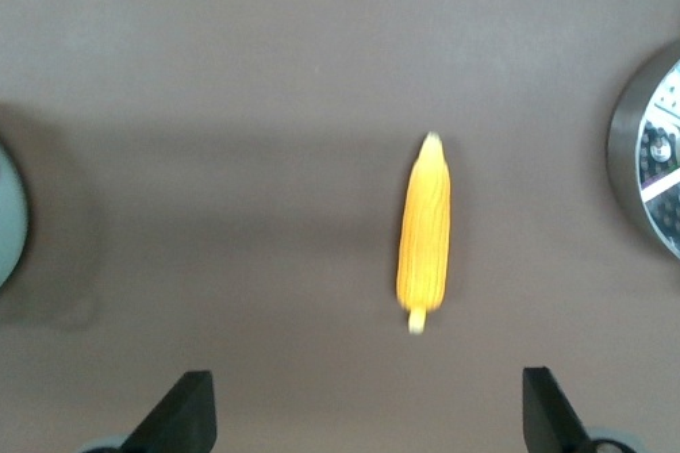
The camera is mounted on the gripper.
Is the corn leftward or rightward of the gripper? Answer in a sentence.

Aligning the TCP with the corn requires a shift to the right.

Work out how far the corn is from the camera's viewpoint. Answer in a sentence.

Along the camera's viewing axis, the corn is 20.7 inches out.

